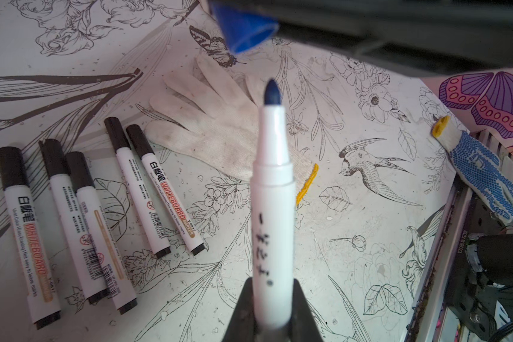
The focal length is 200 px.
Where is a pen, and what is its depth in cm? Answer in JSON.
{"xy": [267, 186], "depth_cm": 5.4}
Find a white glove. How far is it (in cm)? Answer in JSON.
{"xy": [213, 135], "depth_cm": 23.9}
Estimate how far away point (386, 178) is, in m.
0.312
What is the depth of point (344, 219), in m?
0.263
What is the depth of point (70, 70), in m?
0.212
